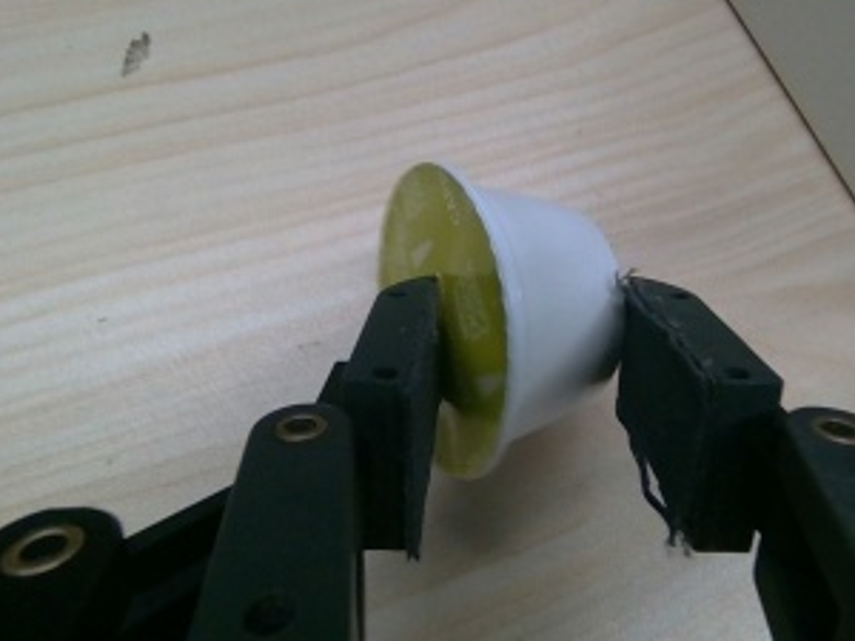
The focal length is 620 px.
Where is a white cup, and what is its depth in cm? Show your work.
Position in the image: (565, 329)
Edges: (469, 183), (545, 421)
Apparent size = √((545 - 469)² + (421 - 183)²) = 250 px
Physical size ≈ 3.8 cm
Depth = focal length · physical size / apparent size = 620 · 3.8 / 250 = 9.4 cm
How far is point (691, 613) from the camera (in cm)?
11.3
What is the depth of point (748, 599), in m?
0.114
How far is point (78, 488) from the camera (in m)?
0.117
